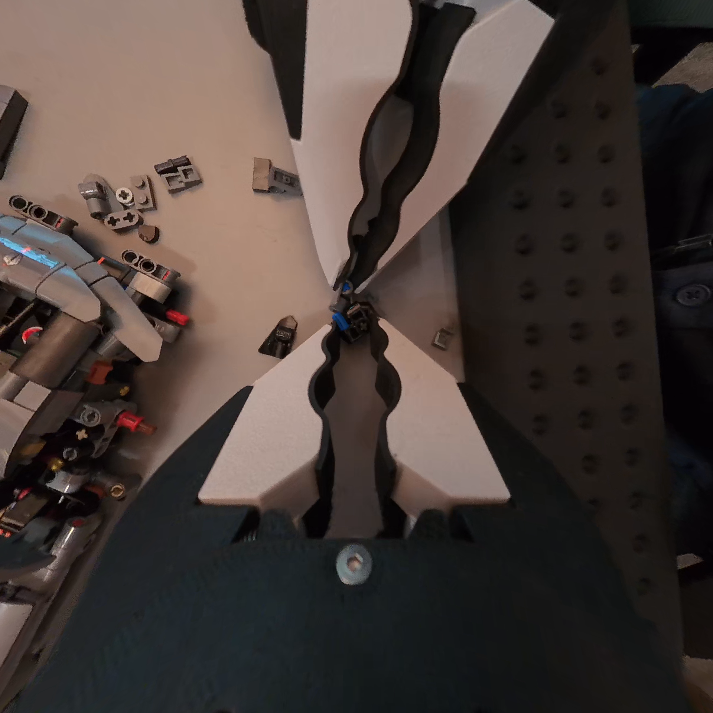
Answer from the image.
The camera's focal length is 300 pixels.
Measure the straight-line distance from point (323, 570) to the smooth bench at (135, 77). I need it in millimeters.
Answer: 223 mm
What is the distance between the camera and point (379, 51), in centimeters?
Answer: 7.5 cm
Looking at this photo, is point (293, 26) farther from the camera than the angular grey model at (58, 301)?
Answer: no
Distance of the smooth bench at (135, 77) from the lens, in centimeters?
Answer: 14.7 cm
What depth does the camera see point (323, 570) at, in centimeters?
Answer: 4.9 cm
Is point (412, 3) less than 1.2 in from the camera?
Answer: no
